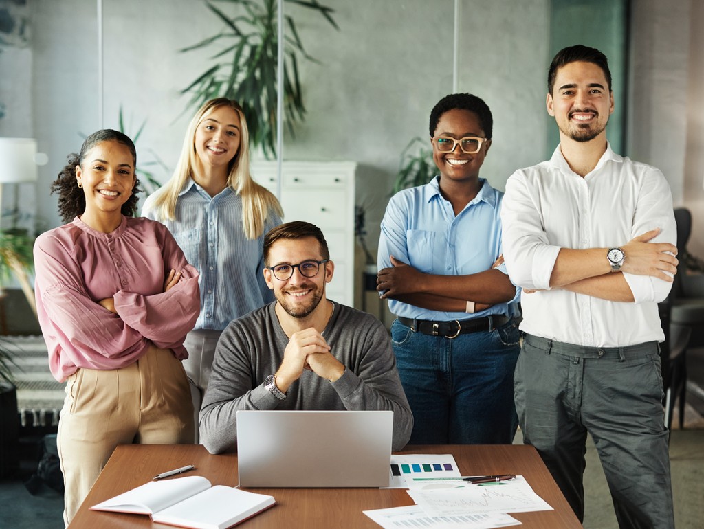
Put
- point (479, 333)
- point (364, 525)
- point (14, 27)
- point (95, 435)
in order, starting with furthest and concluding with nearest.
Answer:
point (14, 27) → point (479, 333) → point (95, 435) → point (364, 525)

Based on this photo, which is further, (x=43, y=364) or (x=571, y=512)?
(x=43, y=364)

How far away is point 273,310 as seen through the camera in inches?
84.9

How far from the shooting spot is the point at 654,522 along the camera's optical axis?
2.14 meters

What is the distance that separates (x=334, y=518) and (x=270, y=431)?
0.79 ft

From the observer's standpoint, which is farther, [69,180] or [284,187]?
[284,187]

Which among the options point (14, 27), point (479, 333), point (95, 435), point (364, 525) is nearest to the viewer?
point (364, 525)

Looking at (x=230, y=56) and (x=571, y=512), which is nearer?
(x=571, y=512)

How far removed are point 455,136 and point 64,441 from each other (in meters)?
1.64

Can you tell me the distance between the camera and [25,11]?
399cm

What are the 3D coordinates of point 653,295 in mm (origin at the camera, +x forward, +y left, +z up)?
(2072, -844, -88)

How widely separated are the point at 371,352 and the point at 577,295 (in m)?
0.63

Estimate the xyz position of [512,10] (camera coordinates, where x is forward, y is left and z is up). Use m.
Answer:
(4.01, -0.87, 1.38)

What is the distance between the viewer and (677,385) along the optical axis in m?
4.11

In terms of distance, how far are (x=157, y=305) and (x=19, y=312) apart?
7.45ft

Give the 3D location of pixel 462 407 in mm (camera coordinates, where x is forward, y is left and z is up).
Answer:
(2578, -384, -499)

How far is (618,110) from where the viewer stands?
412cm

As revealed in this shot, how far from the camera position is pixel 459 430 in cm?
259

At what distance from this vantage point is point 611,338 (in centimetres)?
212

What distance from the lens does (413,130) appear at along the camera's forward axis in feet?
13.3

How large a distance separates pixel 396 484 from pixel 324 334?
20.6 inches

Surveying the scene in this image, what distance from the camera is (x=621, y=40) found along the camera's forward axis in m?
4.06

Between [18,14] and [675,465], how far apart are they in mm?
4260
